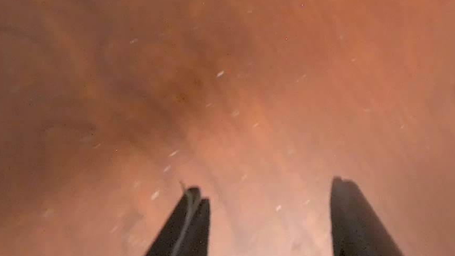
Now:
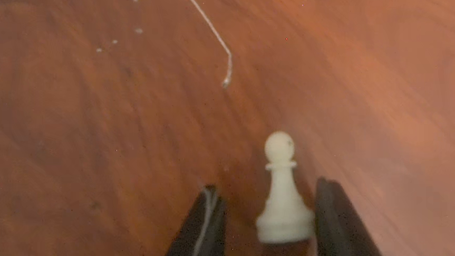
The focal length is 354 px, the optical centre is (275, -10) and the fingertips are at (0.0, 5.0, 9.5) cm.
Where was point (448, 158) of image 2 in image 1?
out of view
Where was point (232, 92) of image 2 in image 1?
out of view
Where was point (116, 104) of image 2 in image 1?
out of view
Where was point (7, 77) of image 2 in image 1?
out of view
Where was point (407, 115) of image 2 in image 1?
out of view
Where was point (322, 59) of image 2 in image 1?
out of view
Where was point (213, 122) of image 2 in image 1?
[451, 26]
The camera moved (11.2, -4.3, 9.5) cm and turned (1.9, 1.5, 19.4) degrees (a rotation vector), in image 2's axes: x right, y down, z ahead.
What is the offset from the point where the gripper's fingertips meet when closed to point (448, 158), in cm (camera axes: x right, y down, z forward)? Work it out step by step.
In image 1: out of view, so can't triangulate
Depth by eye: about 11.1 cm
Right of the camera: about 5.4 cm
Down from the camera: about 4.9 cm
From the fingertips = (right, down, depth) - fingertips = (5.4, 4.9, 11.1) - (0.0, 5.0, 9.5) = (5.4, -0.1, 1.6) cm
Between the fingers? no
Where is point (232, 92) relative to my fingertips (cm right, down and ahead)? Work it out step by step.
In image 1: out of view, so can't triangulate
Depth by eye: about 10.5 cm
Right of the camera: about -1.3 cm
Down from the camera: about 2.8 cm
From the fingertips = (right, down, depth) - fingertips = (-1.3, 2.8, 10.5) - (0.0, 5.0, 9.5) = (-1.3, -2.2, 1.0) cm
Between the fingers? no
